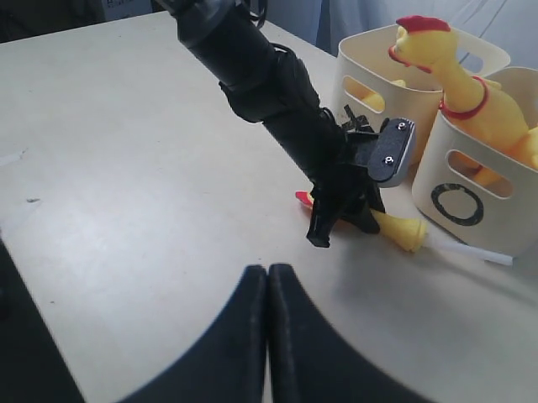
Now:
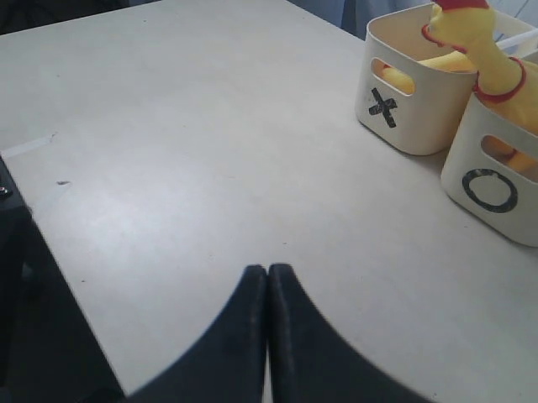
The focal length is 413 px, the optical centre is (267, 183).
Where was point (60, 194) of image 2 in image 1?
[30, 212]
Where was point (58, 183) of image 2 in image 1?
[28, 201]
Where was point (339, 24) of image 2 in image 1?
[314, 42]
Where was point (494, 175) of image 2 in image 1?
[461, 189]
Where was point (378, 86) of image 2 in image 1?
[350, 103]
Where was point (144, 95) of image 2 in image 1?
[118, 111]
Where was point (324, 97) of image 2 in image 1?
hidden
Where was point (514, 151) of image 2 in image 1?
[480, 166]
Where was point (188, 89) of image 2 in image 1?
[163, 105]
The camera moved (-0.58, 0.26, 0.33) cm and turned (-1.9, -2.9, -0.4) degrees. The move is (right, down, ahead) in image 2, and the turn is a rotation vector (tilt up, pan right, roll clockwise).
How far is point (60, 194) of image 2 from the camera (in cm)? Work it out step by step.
In image 1: (30, 212)
Lens distortion: small
Without the rotation = (30, 212) rotated by (1.9, 2.9, 0.4) degrees = (57, 196)
Shift in x = 57 - 60 = -3 px, too small to triangulate
Estimated depth ~ 52.4 cm
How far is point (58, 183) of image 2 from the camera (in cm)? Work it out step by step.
In image 1: (28, 201)
Lens distortion: small
Without the rotation = (28, 201) rotated by (1.9, 2.9, 0.4) degrees = (55, 185)
Shift in x = 55 - 58 = -3 px, too small to triangulate
Estimated depth ~ 53.8 cm
